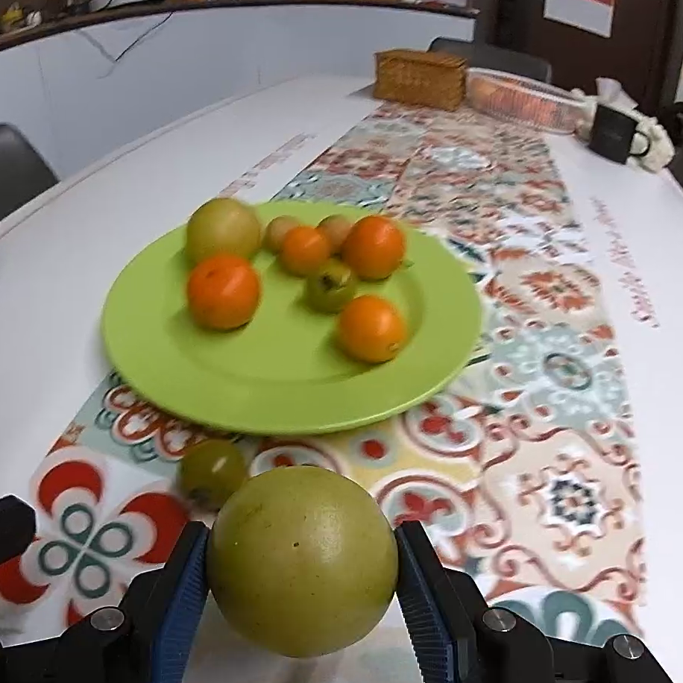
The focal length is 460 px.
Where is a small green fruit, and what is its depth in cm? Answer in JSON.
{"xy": [212, 467], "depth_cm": 17.2}
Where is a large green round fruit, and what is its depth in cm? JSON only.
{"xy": [301, 561], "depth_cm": 9.1}
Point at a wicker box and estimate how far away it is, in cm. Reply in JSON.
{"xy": [420, 78], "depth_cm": 63.9}
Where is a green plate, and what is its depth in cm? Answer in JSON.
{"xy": [221, 373], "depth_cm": 22.2}
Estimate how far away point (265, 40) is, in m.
1.467
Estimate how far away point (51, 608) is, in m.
0.152
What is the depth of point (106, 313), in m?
0.239
